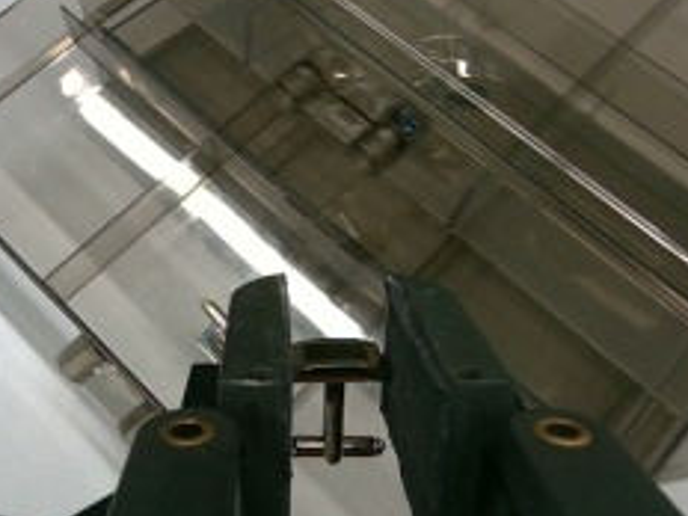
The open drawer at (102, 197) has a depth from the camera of 23 cm.
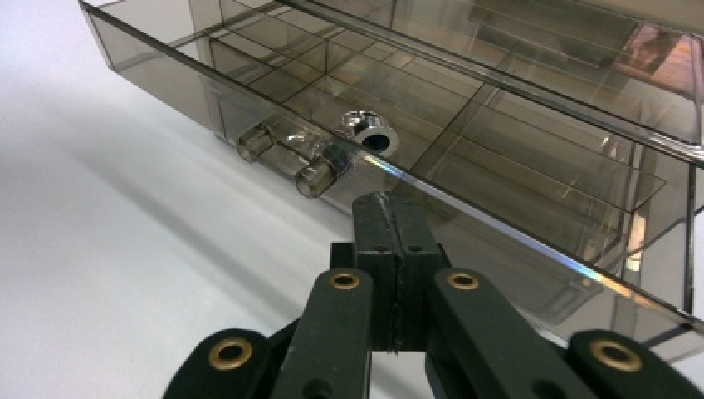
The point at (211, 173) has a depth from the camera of 22 cm.
